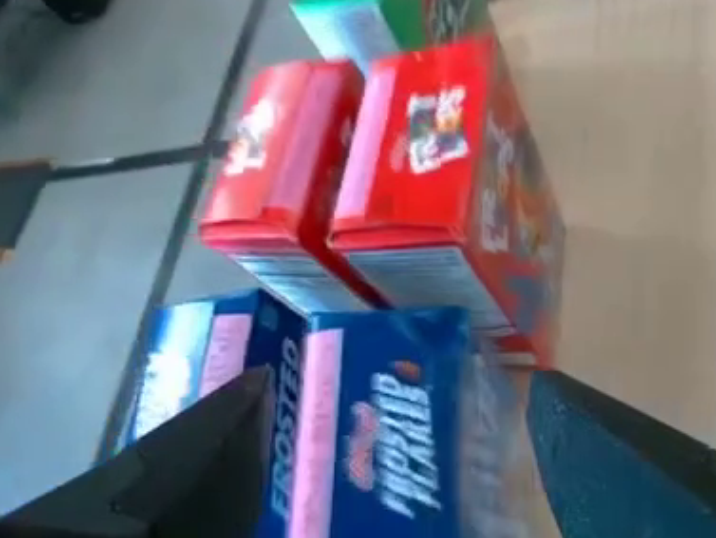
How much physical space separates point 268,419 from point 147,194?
2300mm

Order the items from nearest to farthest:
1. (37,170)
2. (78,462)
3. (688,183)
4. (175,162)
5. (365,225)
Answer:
(365,225)
(688,183)
(78,462)
(175,162)
(37,170)

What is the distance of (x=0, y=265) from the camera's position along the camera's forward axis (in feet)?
8.357

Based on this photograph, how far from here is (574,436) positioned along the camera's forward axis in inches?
3.46

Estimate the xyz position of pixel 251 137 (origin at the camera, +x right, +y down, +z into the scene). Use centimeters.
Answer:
(-3.6, -4.4, 21.0)

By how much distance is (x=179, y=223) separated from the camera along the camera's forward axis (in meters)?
2.094

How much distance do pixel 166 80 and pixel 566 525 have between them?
268.5 cm

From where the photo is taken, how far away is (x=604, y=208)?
0.897 ft

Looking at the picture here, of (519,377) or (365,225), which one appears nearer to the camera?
(365,225)

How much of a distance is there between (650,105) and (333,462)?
0.742ft

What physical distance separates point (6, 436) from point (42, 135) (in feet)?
4.698

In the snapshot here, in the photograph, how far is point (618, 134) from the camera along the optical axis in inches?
11.28

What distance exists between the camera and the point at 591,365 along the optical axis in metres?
0.246

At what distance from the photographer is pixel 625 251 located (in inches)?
10.26

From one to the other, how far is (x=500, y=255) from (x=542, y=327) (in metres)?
0.059

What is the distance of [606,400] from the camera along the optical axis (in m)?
0.092

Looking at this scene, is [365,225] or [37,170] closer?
[365,225]

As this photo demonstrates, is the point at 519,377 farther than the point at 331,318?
Yes

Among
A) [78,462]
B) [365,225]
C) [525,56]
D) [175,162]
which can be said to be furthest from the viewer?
[175,162]

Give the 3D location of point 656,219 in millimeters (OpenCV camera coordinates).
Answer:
(126, -21, 261)

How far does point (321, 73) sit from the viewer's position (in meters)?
0.210

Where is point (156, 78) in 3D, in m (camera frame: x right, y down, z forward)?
(-0.833, -0.784, 2.561)

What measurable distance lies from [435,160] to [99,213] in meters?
2.410
